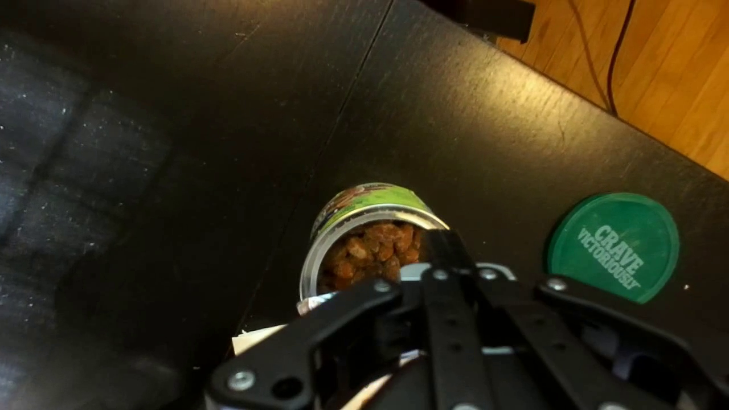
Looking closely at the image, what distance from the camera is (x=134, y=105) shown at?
24.0cm

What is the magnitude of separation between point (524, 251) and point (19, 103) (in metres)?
0.314

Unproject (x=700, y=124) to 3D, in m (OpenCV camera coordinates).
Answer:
(0.811, -0.205, 1.020)

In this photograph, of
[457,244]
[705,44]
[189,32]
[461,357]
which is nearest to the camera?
[461,357]

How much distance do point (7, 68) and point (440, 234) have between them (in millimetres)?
252

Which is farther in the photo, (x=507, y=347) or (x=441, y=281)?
(x=441, y=281)

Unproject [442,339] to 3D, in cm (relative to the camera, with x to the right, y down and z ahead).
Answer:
(1.6, 2.9, 9.1)

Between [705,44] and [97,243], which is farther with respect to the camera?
[705,44]

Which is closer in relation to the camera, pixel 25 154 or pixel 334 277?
pixel 334 277

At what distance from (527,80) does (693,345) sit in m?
0.188

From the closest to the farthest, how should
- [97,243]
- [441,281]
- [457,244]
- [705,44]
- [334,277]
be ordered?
[441,281]
[457,244]
[334,277]
[97,243]
[705,44]

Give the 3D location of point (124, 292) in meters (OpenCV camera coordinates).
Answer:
(-0.154, 0.054, 0.266)

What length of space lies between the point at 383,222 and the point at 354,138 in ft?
0.220

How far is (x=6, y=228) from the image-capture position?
0.823ft

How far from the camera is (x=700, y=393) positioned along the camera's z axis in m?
0.089

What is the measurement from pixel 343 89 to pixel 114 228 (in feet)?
0.536

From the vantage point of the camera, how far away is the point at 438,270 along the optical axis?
0.425 feet

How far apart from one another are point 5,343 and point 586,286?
0.335m

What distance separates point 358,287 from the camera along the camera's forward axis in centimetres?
12.0

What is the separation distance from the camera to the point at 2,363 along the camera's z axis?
10.65 inches

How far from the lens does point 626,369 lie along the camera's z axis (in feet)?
0.340

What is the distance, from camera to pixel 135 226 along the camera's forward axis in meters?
0.257

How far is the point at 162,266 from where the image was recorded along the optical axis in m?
0.264
